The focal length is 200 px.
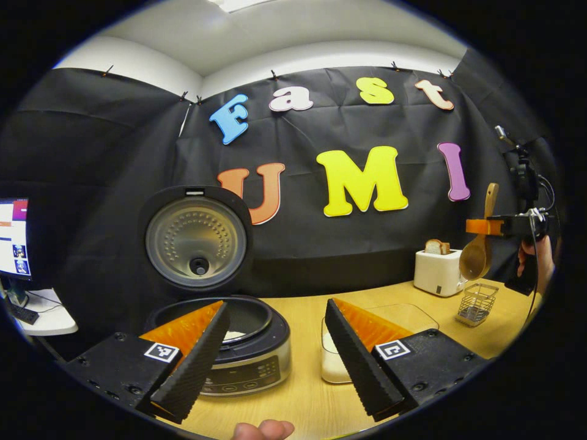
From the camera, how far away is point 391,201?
2.209 feet

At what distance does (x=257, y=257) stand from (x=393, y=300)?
553mm

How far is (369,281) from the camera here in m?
0.702

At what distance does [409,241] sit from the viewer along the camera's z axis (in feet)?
2.145

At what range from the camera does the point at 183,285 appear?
32.4cm

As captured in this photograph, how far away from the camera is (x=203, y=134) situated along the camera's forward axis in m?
0.911

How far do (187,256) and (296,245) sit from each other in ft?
1.549

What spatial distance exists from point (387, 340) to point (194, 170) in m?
1.036

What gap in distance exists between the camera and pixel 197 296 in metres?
0.331

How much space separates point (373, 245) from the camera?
2.253 ft

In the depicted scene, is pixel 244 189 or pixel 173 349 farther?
pixel 244 189

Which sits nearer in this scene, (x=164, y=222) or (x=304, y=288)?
(x=164, y=222)

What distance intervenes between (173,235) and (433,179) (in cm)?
88.1

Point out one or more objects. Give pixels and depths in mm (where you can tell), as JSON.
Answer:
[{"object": "rice cooker", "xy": [242, 348], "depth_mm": 174}, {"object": "lit monitor", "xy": [8, 236]}, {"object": "wire chopstick holder", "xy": [476, 304]}, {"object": "wooden table", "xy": [300, 396]}, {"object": "wooden spoon", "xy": [476, 257]}, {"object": "white toaster", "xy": [437, 272], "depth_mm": 485}]

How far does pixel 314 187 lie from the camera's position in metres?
0.755

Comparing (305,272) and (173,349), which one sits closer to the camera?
(173,349)

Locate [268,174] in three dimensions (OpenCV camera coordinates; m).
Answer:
(-0.105, -0.225, 0.813)

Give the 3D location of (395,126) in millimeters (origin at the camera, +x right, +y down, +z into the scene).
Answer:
(453, -460, 672)
